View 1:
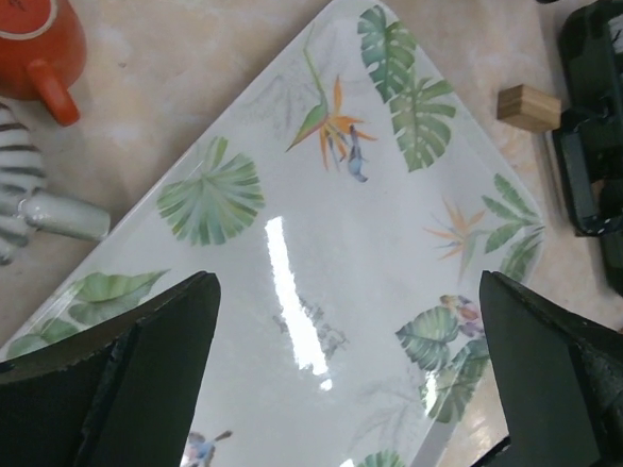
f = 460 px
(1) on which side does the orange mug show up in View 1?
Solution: left
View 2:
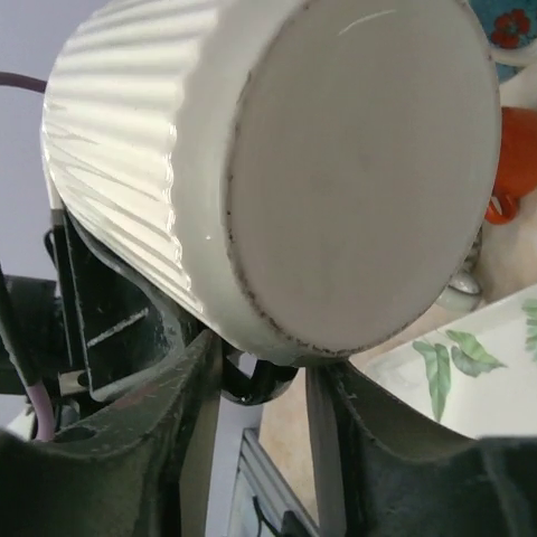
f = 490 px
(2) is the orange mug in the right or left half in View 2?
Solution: right
